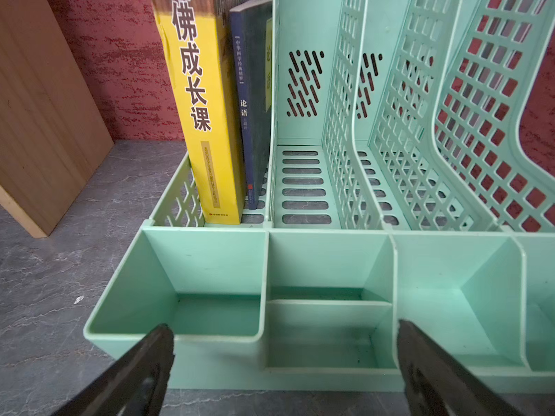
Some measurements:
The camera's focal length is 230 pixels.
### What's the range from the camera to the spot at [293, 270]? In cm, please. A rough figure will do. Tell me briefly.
The spot at [293, 270] is at a depth of 18 centimeters.

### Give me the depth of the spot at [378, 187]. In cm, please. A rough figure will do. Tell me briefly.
The distance between the lens and the spot at [378, 187] is 32 centimeters.

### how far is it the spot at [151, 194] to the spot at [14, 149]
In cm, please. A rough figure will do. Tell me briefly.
A string stretched from the spot at [151, 194] to the spot at [14, 149] would measure 13 centimeters.

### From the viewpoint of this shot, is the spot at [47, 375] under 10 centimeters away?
No.

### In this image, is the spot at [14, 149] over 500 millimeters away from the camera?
No.

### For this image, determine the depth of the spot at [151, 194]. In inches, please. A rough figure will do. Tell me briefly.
In camera coordinates, the spot at [151, 194] has a depth of 13 inches.

